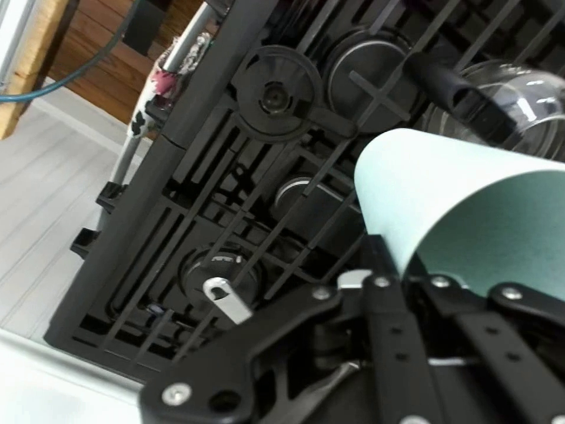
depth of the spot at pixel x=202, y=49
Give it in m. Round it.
Close to 0.60 metres.
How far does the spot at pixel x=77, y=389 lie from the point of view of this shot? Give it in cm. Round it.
Somewhere near 71 centimetres.
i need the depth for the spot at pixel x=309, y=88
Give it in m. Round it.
Depth: 0.46 metres.
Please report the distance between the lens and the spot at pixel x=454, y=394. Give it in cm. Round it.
It's 8 centimetres away.
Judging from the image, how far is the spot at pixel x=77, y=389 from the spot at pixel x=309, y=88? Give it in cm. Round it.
Around 60 centimetres.
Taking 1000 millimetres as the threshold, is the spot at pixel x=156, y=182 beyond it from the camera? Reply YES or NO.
NO.
